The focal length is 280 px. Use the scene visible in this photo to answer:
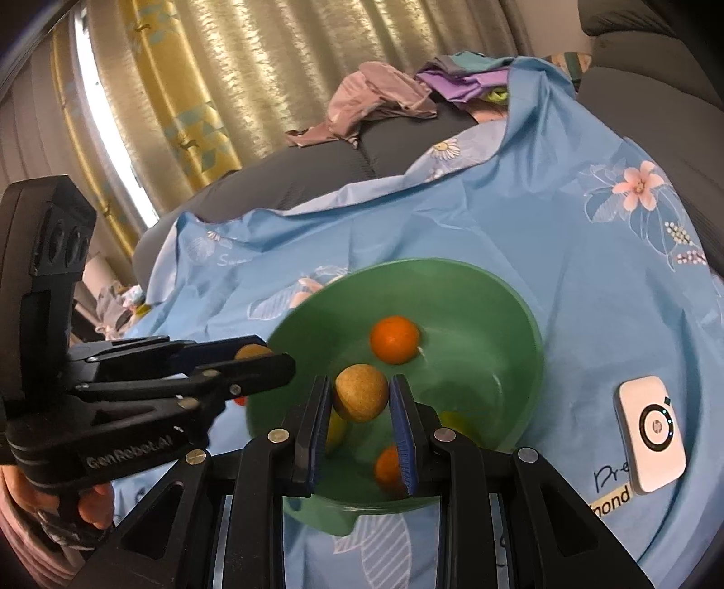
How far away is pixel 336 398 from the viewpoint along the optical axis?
11.6 cm

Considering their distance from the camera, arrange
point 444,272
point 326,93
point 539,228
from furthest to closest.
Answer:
point 326,93
point 539,228
point 444,272

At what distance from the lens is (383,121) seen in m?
0.535

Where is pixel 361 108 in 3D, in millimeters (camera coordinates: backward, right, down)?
(-487, 3, -436)

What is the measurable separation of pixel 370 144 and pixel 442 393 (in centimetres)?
55.7

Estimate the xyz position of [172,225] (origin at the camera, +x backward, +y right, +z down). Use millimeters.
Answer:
(-616, -517, -234)

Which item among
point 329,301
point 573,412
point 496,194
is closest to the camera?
point 573,412

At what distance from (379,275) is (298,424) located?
18.8 centimetres

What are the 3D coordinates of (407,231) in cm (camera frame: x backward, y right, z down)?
(-40.6, 7.1, -11.9)

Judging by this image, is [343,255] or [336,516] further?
[343,255]

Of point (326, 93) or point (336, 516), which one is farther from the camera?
point (326, 93)

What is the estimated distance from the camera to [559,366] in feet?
0.632

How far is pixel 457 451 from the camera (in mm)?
70

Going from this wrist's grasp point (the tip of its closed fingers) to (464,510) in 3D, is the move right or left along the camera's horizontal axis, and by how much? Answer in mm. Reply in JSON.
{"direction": "right", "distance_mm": 23}

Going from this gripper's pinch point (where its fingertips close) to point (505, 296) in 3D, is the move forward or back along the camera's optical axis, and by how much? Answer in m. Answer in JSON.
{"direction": "forward", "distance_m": 0.050}

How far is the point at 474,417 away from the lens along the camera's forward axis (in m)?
0.188

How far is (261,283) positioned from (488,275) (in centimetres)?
40.1

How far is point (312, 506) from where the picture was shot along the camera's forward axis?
0.112 meters

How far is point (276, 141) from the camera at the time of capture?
34.76 inches

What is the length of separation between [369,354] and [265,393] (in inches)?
4.38

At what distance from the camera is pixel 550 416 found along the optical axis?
0.545 ft

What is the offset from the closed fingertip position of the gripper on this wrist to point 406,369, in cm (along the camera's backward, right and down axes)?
(-11.9, 4.0, 1.7)

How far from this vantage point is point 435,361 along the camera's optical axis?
0.242 m

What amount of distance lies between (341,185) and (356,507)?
1.980ft

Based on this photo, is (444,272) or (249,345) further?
(444,272)

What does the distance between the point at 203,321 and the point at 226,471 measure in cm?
40.4

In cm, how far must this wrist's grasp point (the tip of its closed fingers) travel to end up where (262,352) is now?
5.9
